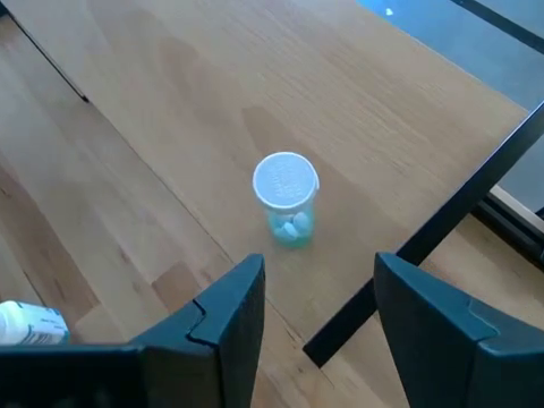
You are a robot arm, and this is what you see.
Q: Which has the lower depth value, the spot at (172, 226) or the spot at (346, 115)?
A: The spot at (346, 115).
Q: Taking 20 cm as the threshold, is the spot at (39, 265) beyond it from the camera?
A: Yes.
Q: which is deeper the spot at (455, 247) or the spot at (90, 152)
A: The spot at (90, 152).
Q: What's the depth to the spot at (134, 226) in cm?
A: About 38.3 cm.
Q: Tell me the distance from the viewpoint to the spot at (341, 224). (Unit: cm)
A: About 20.5 cm.
